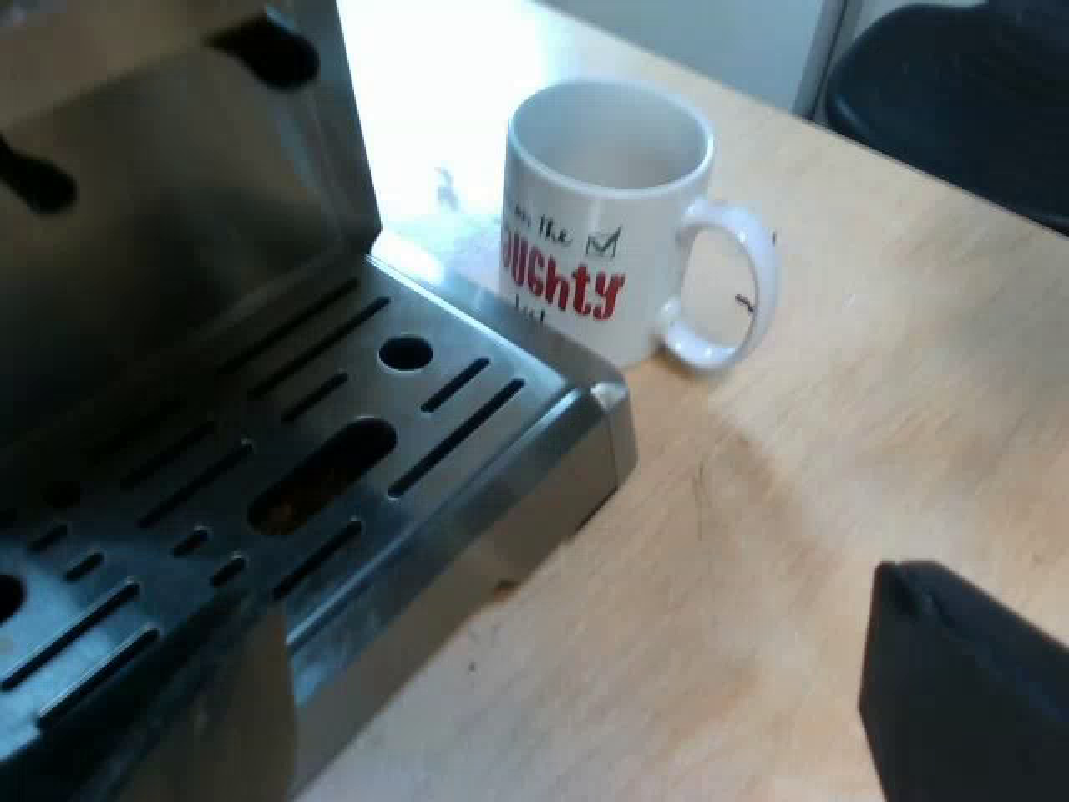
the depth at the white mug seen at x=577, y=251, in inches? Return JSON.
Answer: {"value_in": 15.0}
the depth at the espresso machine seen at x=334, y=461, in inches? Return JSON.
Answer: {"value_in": 12.8}
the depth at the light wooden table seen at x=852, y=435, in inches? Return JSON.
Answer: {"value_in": 16.7}
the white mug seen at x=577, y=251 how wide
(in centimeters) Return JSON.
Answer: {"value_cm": 10.3}
